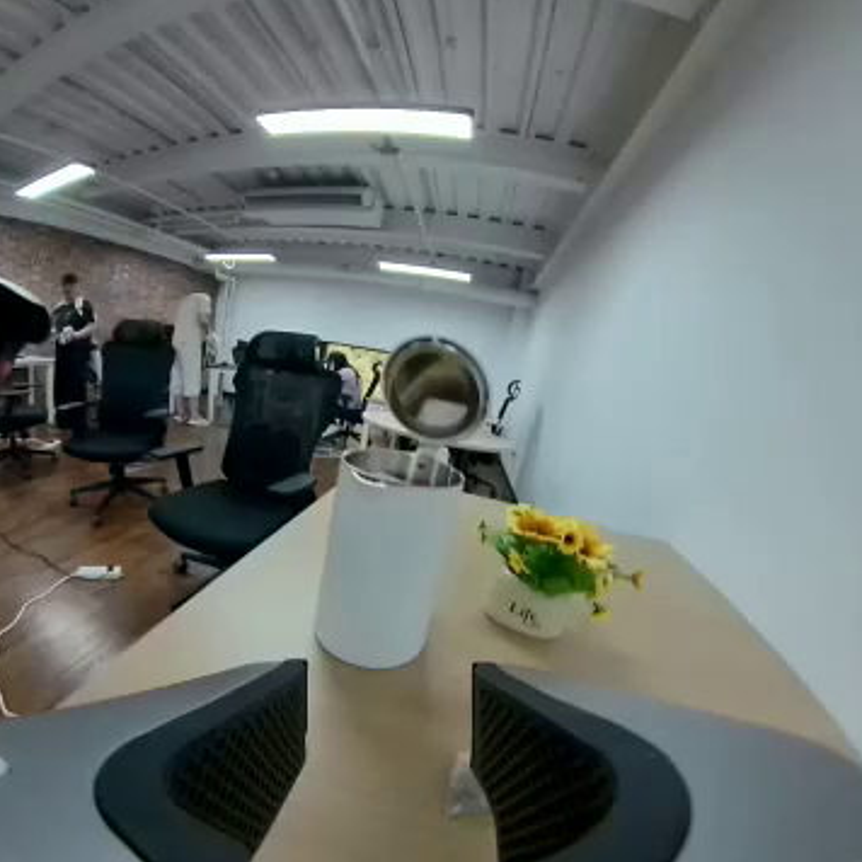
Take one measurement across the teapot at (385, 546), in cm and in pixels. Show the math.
Real size ≈ 36.7 cm
Opposite edges: (356, 663), (439, 337)
Size in pixels = √((439 - 356)² + (663 - 337)²) = 336 px
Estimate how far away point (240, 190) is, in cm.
352.6
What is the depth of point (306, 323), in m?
5.229
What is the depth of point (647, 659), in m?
0.452
